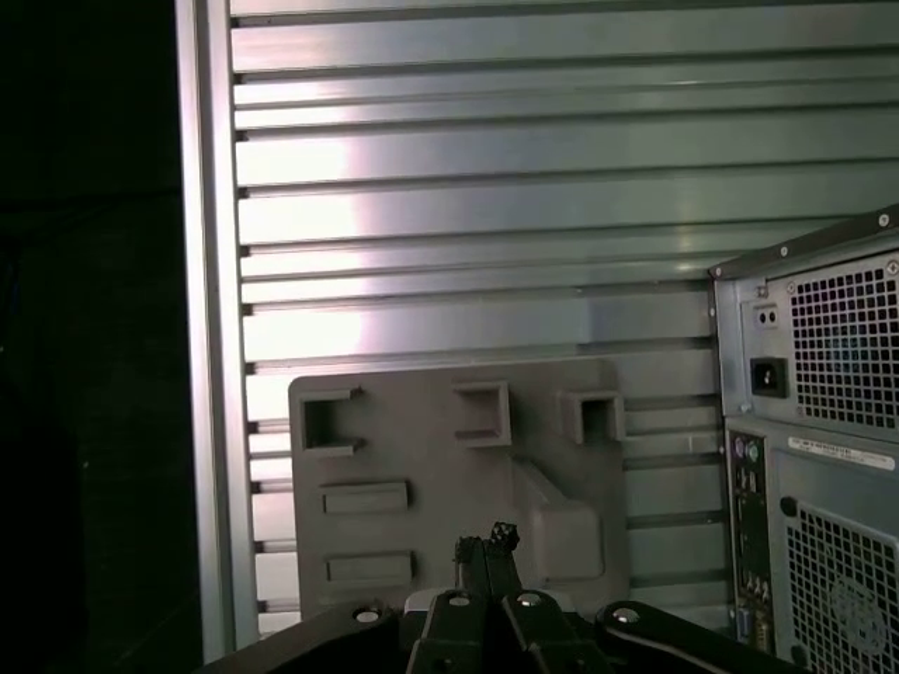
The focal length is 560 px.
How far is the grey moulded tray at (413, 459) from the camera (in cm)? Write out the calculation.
Physical size ~ 21.7 cm
Edge pixels: (296, 495), (623, 483)
Size in pixels = sqrt((623 - 296)**2 + (495 - 483)**2) = 327 px
Distance = focal length * physical size / size in pixels = 560 * 21.7 / 327 = 37.2 cm
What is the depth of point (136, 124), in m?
1.21
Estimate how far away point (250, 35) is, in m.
0.38
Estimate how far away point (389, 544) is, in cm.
36.3
